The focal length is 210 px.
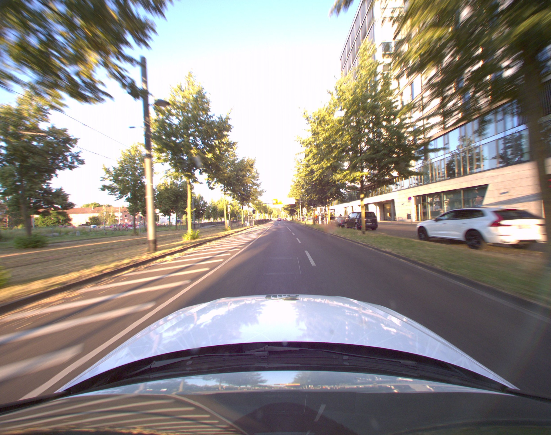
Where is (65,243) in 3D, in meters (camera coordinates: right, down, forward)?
(-17.59, 2.21, 16.96)

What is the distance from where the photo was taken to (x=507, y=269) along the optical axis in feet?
15.8

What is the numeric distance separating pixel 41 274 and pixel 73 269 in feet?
2.02

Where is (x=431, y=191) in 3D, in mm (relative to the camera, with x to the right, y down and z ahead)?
(18652, -3018, 25259)

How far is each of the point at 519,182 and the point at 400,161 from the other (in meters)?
11.8

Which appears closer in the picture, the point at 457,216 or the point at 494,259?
the point at 494,259

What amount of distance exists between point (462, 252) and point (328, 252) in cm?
436

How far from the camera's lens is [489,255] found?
6.03m

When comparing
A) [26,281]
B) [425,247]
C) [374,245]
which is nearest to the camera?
[26,281]

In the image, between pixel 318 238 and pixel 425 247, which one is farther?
pixel 318 238

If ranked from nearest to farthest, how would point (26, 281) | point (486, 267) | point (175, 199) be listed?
point (486, 267) < point (26, 281) < point (175, 199)

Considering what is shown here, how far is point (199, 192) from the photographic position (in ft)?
246

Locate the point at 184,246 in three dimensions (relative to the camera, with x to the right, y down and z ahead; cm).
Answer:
(-491, 157, 1072)

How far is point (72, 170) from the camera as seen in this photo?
1604 centimetres

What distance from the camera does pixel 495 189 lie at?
58.5 ft

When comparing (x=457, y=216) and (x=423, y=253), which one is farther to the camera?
(x=457, y=216)

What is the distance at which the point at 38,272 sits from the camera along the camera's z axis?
606cm

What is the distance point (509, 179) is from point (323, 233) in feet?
50.5

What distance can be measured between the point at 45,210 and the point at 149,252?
2921 centimetres

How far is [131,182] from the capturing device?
22536 mm

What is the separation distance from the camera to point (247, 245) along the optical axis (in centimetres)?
1162

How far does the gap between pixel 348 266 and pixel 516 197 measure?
776 inches

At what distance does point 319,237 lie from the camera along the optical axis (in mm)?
15035
